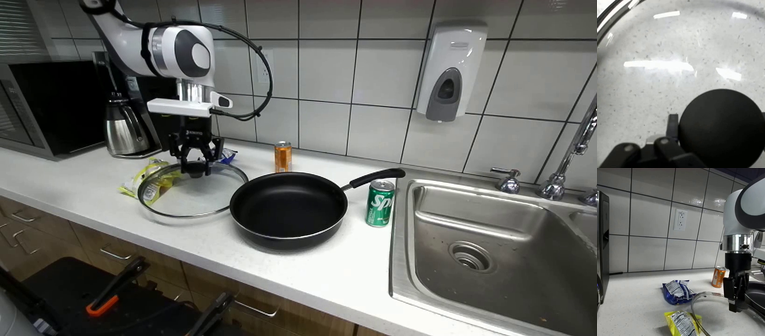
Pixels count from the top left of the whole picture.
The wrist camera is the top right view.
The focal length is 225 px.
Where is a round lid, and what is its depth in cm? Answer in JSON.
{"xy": [675, 82], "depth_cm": 24.3}
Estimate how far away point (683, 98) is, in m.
0.245
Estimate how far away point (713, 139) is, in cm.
14.5
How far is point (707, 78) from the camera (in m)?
0.245
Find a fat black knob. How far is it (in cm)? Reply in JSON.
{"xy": [723, 129], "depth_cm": 14.6}
